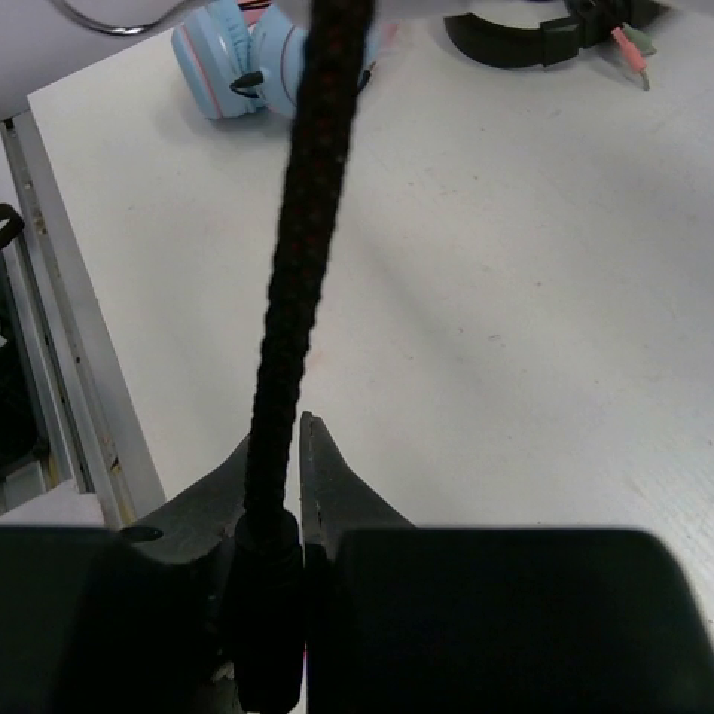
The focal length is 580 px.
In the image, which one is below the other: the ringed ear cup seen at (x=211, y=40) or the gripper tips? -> the gripper tips
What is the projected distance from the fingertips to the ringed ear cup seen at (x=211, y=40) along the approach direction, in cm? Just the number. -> 34.5
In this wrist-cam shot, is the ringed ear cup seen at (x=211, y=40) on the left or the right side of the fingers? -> left
